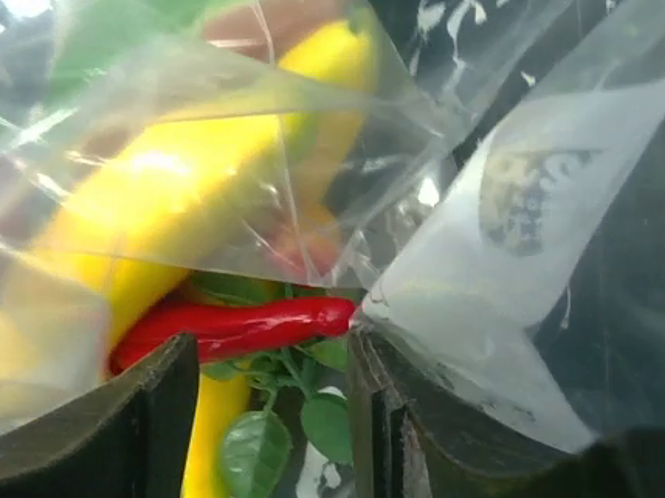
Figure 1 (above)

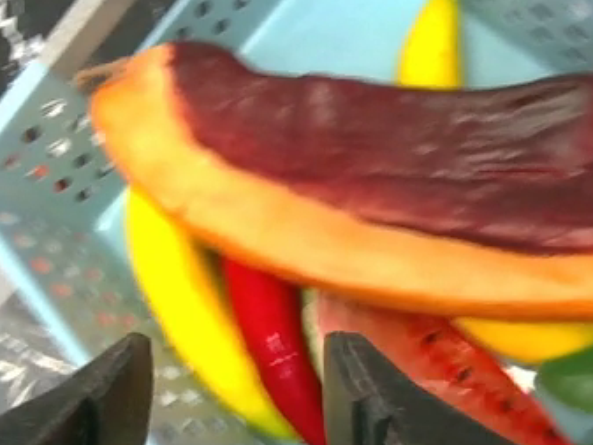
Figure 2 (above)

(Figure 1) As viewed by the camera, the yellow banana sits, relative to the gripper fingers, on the left.
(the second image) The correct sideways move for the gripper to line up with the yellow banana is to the left.
